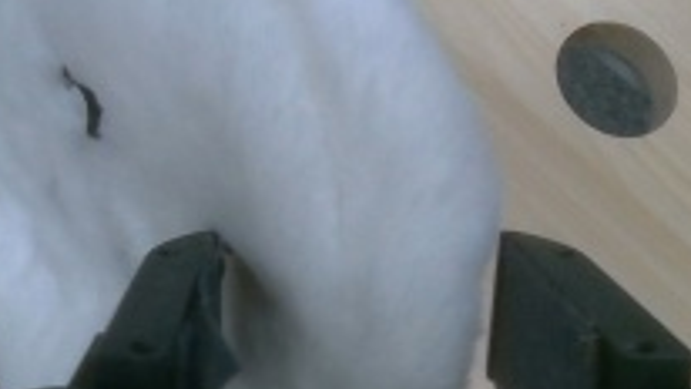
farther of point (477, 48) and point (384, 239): point (477, 48)
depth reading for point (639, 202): 27.9 cm
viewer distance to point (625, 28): 30.2 cm
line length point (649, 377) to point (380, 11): 5.3 cm
